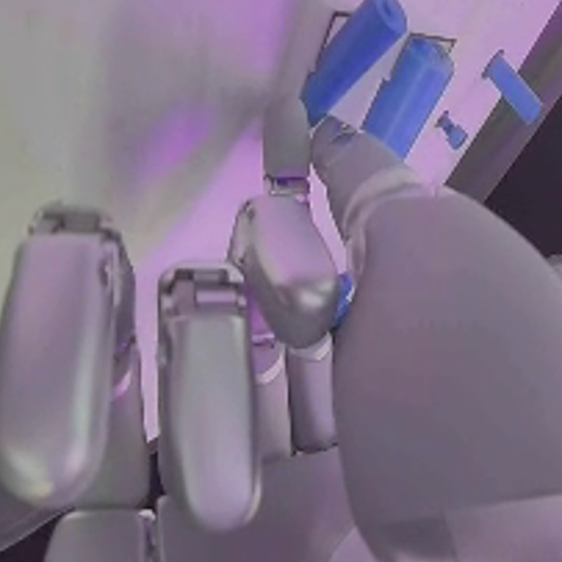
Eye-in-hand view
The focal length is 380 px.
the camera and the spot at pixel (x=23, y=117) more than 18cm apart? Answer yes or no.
no
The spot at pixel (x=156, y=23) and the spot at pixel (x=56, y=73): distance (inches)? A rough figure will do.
Around 1in.
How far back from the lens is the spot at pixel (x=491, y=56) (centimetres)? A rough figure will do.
I'd say 20cm.
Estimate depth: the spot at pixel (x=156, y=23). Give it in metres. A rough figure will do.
About 0.08m from the camera.
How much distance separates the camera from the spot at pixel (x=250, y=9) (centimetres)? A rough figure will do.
9cm or so.
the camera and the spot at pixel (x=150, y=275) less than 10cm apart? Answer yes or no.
no
